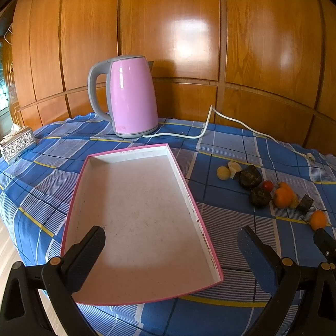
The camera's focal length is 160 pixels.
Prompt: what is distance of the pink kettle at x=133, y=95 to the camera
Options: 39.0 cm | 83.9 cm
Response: 39.0 cm

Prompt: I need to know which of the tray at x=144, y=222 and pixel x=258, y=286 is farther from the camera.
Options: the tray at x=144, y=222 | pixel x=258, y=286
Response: the tray at x=144, y=222

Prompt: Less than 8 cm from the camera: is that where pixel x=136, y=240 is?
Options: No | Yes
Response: No

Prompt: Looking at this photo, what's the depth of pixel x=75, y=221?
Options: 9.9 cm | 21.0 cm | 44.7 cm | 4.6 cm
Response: 21.0 cm

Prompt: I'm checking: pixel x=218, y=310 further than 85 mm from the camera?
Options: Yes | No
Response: Yes

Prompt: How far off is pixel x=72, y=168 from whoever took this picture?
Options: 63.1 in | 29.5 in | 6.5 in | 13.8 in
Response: 13.8 in

